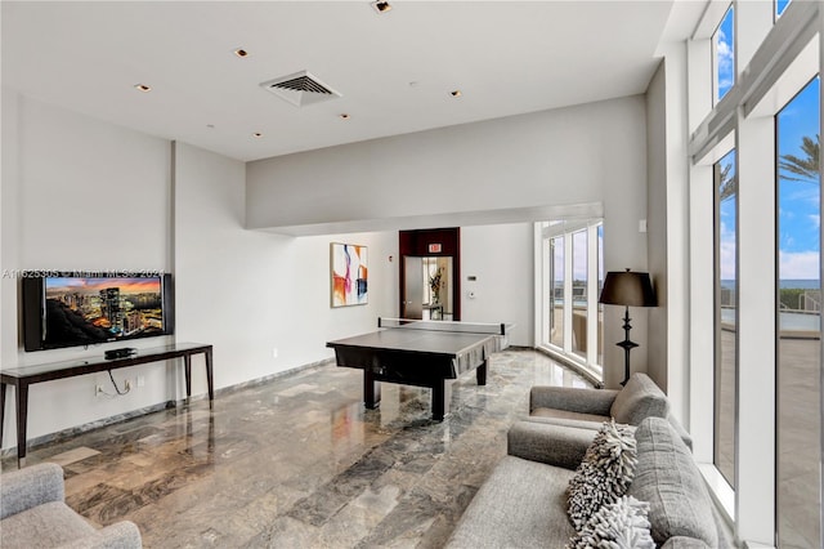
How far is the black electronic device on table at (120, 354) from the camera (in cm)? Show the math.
Edge pixels: (104, 356), (137, 351)
Physical size: about 34.2 cm
Size in pixels = sqrt((137 - 104)^2 + (356 - 351)^2) = 33 px
Focal length: about 410 px
Distance = focal length * physical size / size in pixels = 410 * 34.2 / 33 = 424.9 cm
